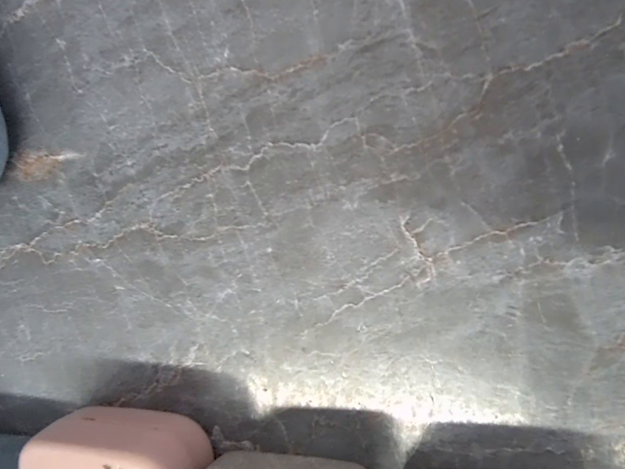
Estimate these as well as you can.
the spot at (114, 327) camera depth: 21 cm
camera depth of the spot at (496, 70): 14 cm
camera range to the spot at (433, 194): 15 cm
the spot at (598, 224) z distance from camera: 14 cm
